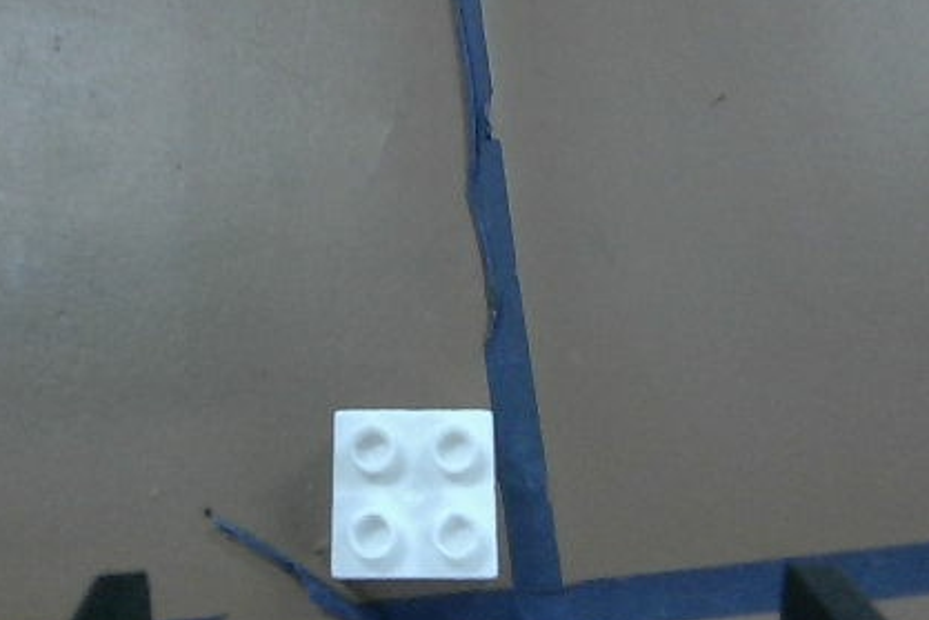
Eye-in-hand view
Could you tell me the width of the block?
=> 3.1 cm
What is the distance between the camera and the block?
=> 20.0 cm
